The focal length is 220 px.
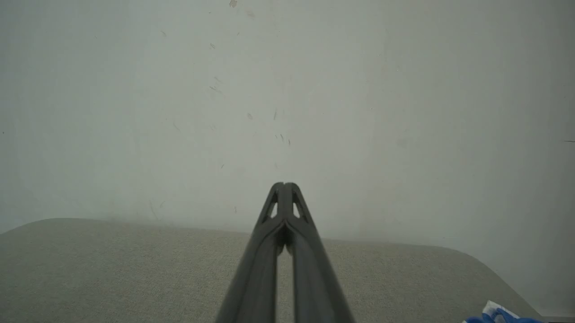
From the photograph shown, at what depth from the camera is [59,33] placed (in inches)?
20.36

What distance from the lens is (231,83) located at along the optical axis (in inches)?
19.61

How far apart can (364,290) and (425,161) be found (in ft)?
1.05

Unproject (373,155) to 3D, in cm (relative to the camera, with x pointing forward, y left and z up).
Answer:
(50.3, -20.0, 0.9)

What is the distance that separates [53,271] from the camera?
1.109 ft

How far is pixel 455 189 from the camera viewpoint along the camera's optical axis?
499 millimetres

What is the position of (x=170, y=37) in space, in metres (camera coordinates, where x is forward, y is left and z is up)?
(0.490, 0.261, 0.276)

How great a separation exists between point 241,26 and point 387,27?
303 millimetres

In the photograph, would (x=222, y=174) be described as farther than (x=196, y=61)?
Yes

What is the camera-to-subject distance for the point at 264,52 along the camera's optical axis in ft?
1.56

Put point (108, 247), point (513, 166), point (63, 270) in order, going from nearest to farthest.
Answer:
point (63, 270)
point (108, 247)
point (513, 166)

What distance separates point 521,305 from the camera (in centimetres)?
30.9

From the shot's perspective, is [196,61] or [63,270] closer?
[63,270]

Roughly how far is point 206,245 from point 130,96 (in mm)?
410

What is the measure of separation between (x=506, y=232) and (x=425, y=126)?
1.103ft

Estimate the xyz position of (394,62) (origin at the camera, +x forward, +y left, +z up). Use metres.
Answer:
(0.451, -0.223, 0.202)

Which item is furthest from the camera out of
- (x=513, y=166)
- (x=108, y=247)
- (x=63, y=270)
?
(x=513, y=166)

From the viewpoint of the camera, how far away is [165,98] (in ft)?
1.72

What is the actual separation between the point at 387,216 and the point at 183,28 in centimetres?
64.6

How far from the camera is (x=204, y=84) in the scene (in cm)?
50.5

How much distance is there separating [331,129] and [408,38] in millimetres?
236

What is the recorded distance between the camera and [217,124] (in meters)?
0.53

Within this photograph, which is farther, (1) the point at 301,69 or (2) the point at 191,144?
(2) the point at 191,144
